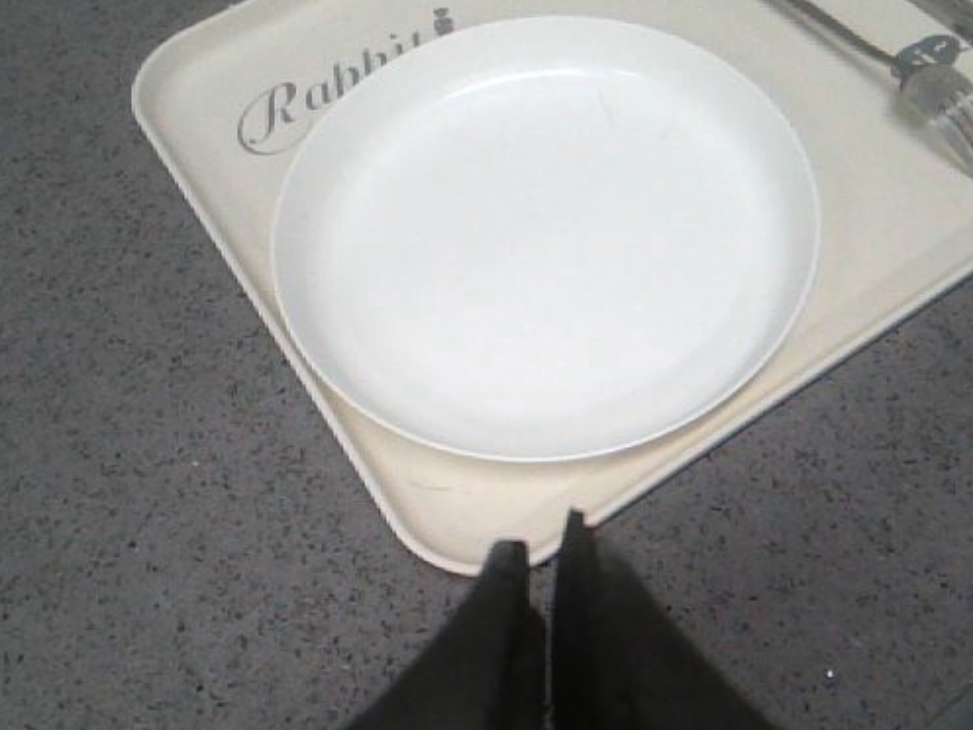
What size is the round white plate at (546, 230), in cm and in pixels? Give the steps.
Real span ≈ 18.0 cm
Edges: (273, 239), (817, 239)
Span in pixels = 817 − 273 = 544 px
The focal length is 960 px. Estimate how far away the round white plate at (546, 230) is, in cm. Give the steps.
Distance from the camera = focal length × real span ÷ span in pixels = 960 × 18.0 ÷ 544 = 31.8 cm
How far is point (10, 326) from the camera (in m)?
0.34
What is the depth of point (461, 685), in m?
0.08
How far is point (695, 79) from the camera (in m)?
0.36
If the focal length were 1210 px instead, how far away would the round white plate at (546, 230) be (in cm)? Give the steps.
Distance from the camera = focal length × real span ÷ span in pixels = 1210 × 18.0 ÷ 544 = 40.0 cm
